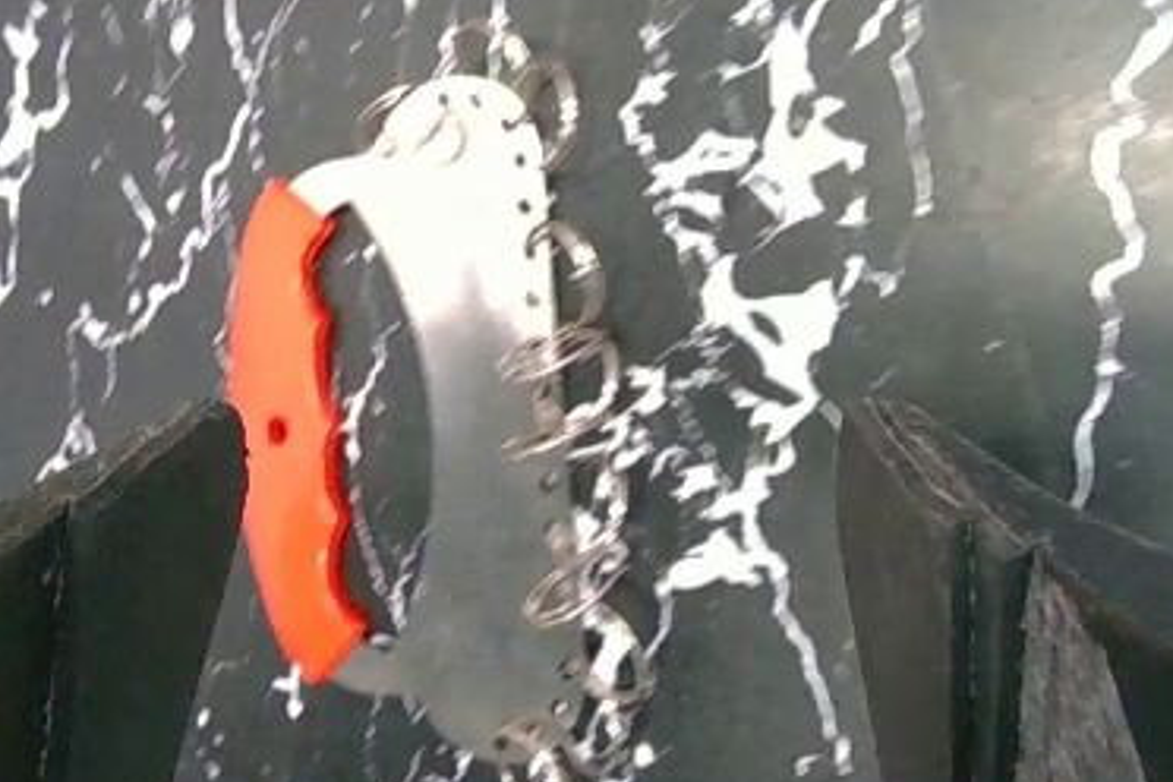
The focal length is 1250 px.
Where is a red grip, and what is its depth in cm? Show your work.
Pixel: (297, 515)
Edges: (271, 184), (314, 678)
Size in pixels = √((314 − 271)² + (678 − 184)²) = 496 px
True size ≈ 11.6 cm
Depth = focal length × true size ÷ size in pixels = 1250 × 11.6 ÷ 496 = 29.2 cm
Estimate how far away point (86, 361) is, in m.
0.33
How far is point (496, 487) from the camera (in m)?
0.27
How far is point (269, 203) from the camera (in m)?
0.29
